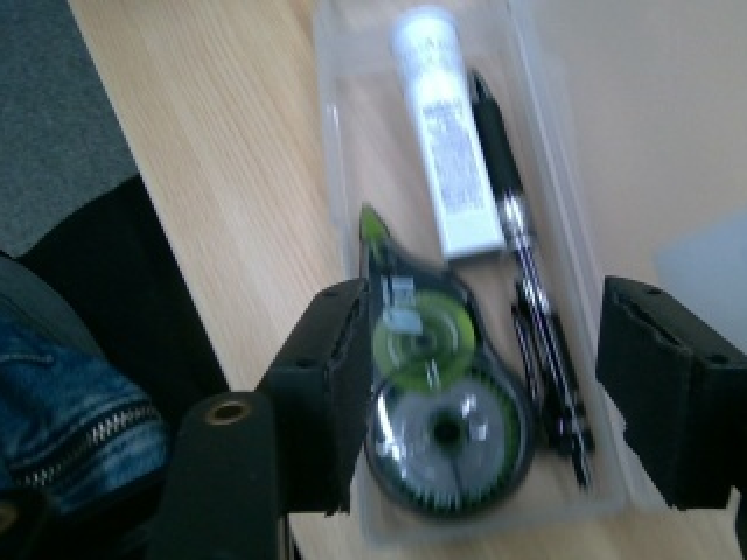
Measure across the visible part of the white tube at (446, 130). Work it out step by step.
True span ≈ 1.8 cm
Edges: (419, 137), (472, 125)
Apparent span = √((472 − 419)² + (137 − 125)²) = 54 px
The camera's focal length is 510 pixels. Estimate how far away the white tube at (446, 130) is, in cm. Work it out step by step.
Depth = focal length × true span / apparent span = 510 × 1.8 / 54 = 17.0 cm
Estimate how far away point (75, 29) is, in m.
1.06
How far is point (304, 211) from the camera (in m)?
0.18
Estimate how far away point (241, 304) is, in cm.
17.5
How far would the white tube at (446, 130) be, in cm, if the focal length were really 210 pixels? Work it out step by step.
Depth = focal length × true span / apparent span = 210 × 1.8 / 54 = 7.0 cm
